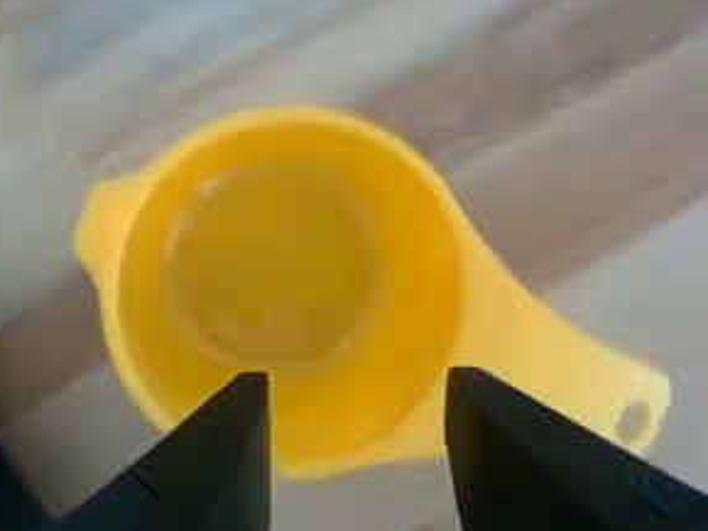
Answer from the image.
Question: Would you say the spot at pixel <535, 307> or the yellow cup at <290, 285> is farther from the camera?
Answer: yellow cup at <290, 285>

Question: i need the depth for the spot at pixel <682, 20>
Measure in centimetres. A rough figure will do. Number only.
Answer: 23

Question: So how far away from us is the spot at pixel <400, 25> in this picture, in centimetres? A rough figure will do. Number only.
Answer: 21

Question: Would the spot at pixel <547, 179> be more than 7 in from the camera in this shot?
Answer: yep

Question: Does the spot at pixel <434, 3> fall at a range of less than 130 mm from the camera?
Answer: nope

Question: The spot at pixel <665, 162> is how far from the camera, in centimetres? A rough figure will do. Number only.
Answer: 23

